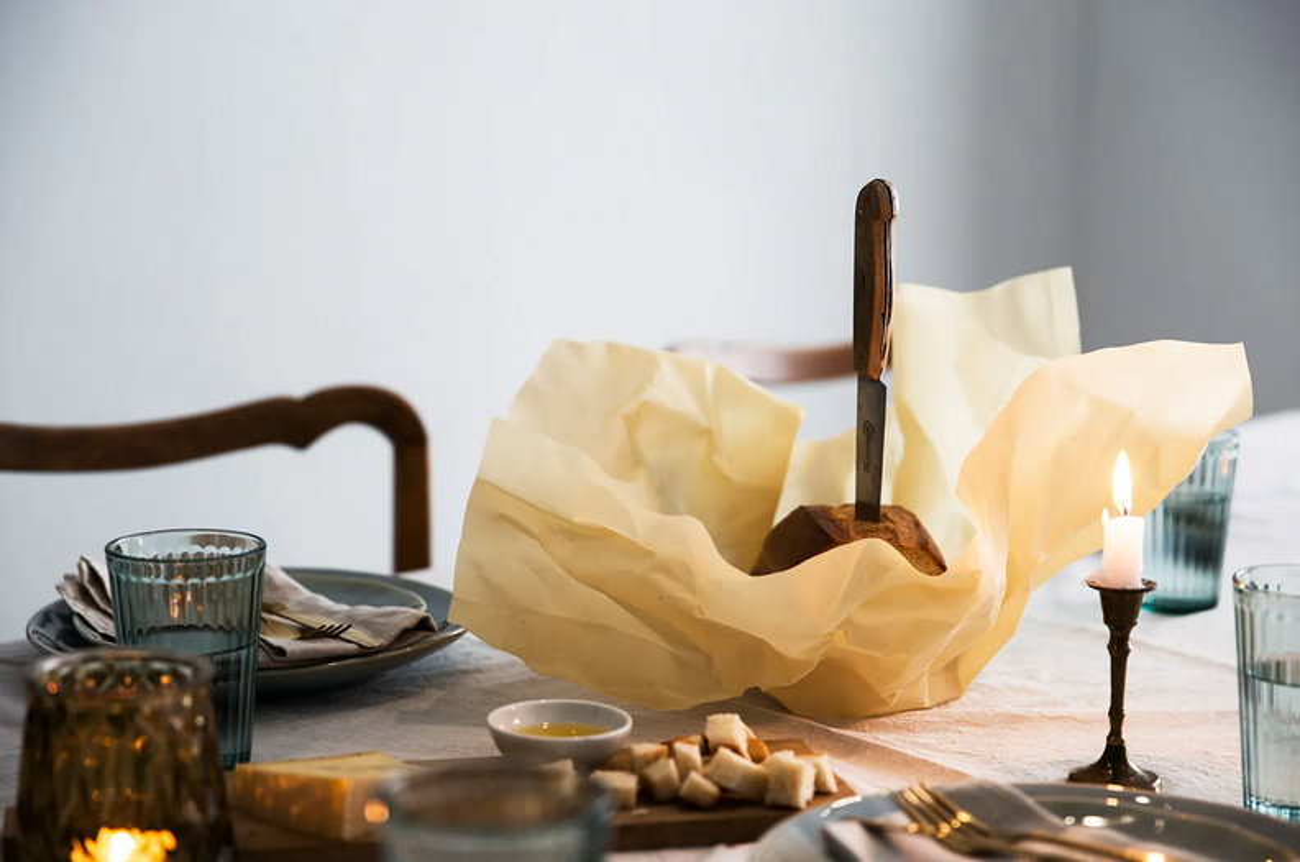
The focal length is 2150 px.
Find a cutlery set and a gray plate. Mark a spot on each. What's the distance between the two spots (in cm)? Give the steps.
Cutlery set: pixel (987, 838), depth ~ 96.2 cm
Gray plate: pixel (302, 677), depth ~ 122.6 cm
Difference in the image plane ~ 35.1 cm
Depth difference = 122.6 - 96.2 = 26.4 cm
Total distance = sqrt(difference in the image plane**2 + depth difference**2) = sqrt(35.1**2 + 26.4**2) = 43.9 cm
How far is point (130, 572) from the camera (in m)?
1.122
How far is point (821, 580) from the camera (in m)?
1.180
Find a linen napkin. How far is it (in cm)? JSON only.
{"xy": [273, 590], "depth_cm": 136.8}
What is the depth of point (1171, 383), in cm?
125.1
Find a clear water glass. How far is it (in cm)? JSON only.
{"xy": [1269, 687], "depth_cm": 107.6}
